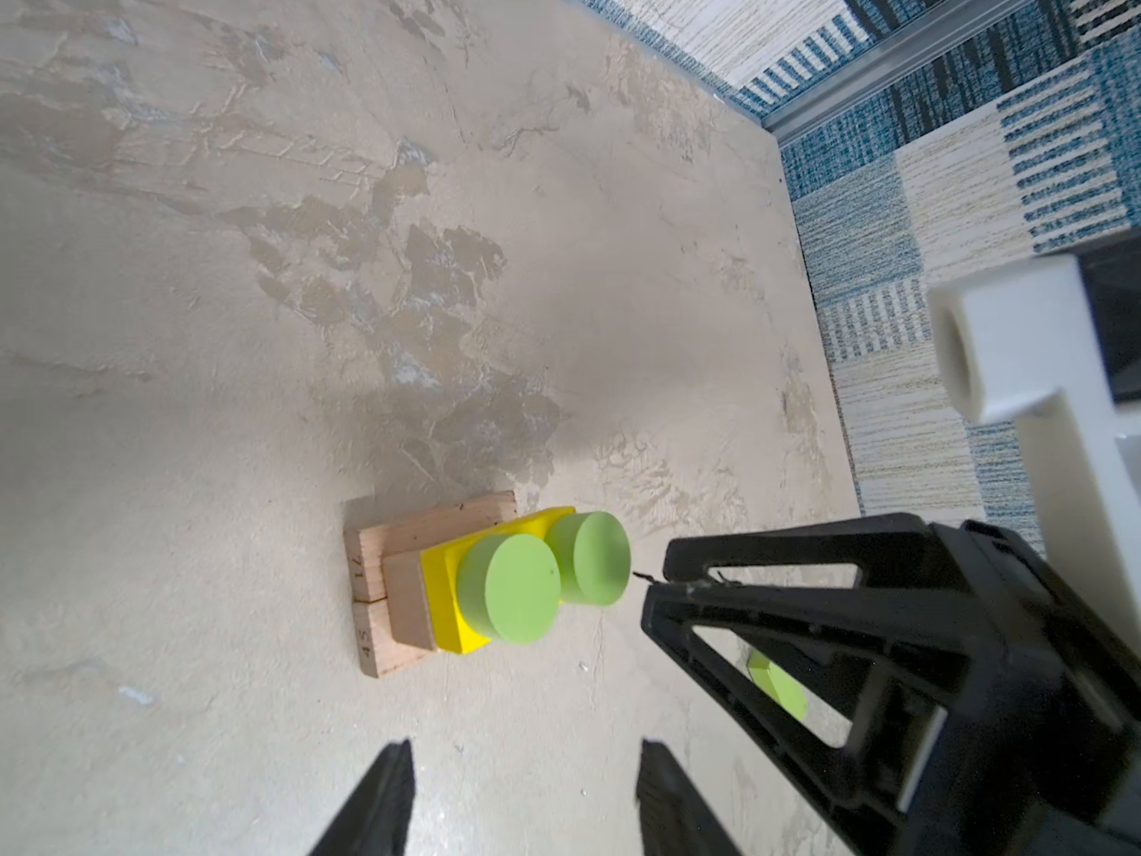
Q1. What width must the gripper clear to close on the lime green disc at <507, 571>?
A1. 3.2cm

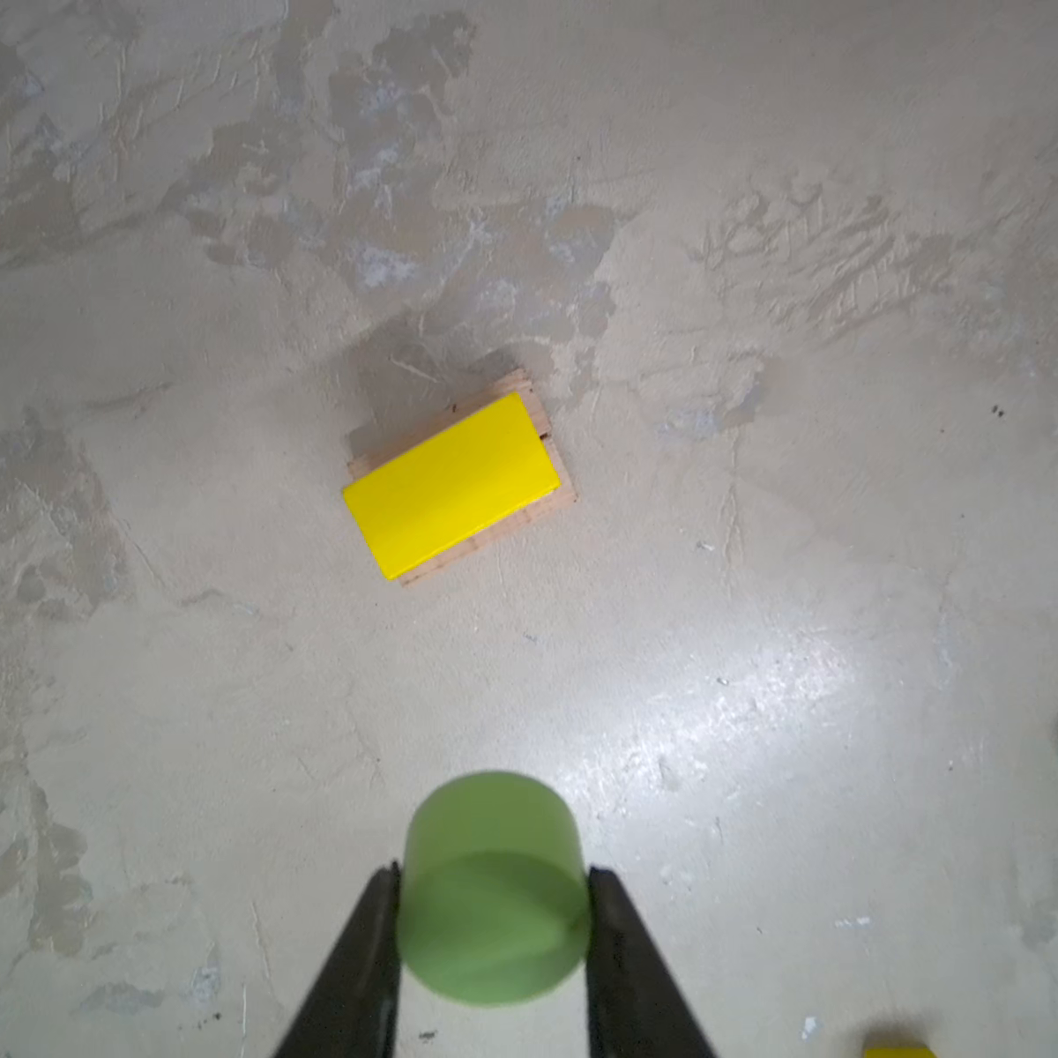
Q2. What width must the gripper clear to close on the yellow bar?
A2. 3.0cm

